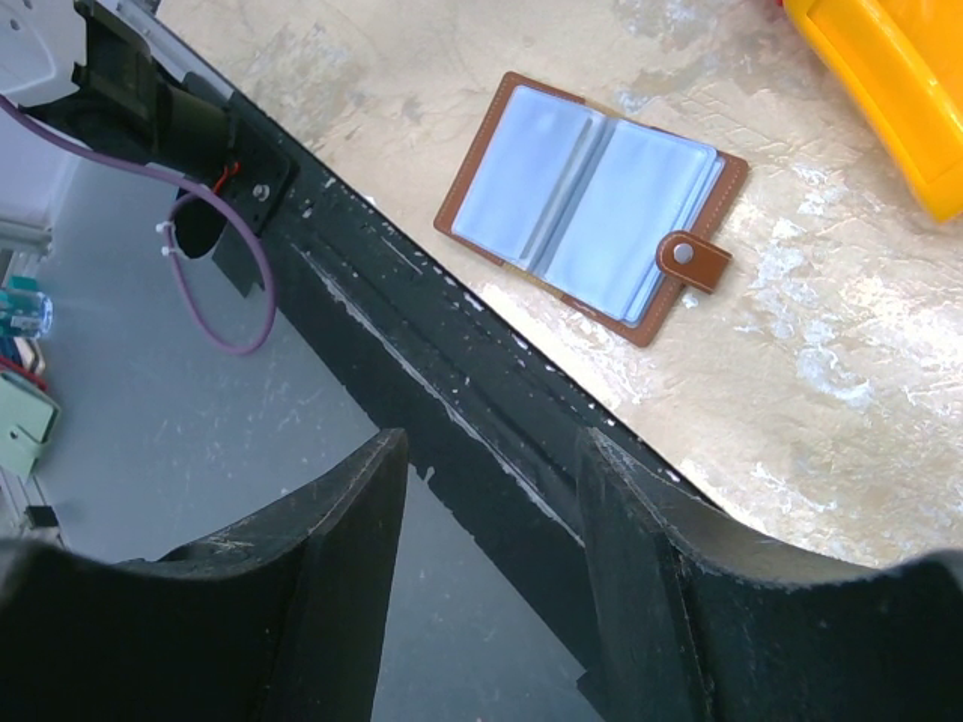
(1) From this photo, how wide is the card holder at pixel (604, 206)? A rough figure will do.
Solution: 4 inches.
